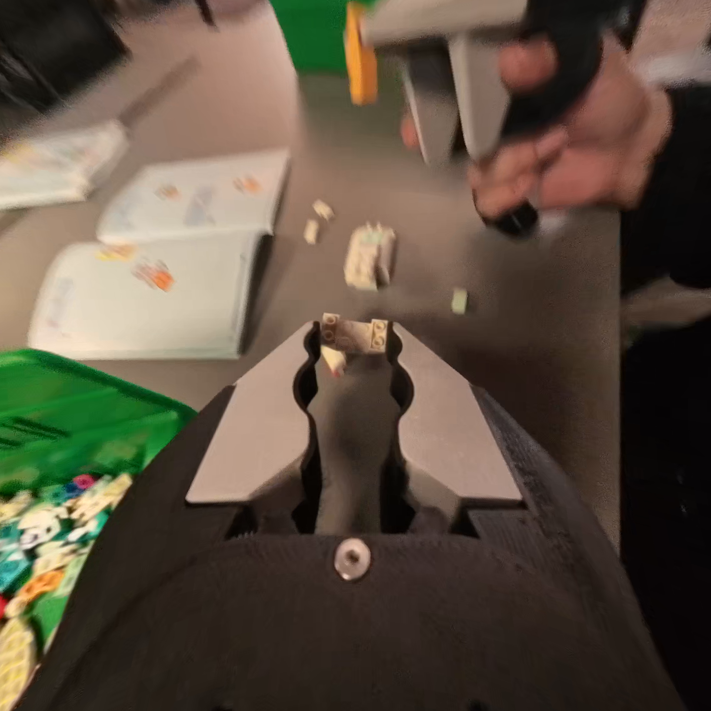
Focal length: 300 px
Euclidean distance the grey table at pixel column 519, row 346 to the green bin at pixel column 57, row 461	26.2 centimetres.
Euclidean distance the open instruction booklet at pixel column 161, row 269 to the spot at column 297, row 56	37.7 centimetres.
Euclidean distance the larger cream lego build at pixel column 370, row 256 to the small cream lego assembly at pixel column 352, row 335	7.9 centimetres.
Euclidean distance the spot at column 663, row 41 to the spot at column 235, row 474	303.6 centimetres.
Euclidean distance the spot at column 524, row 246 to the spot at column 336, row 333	16.5 centimetres.
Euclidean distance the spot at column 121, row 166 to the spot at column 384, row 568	50.0 centimetres.
